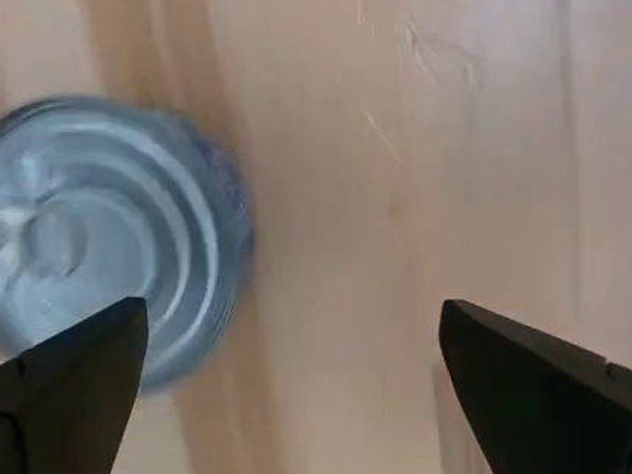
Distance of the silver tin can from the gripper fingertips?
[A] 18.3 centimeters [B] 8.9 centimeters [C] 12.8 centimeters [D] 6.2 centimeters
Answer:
D
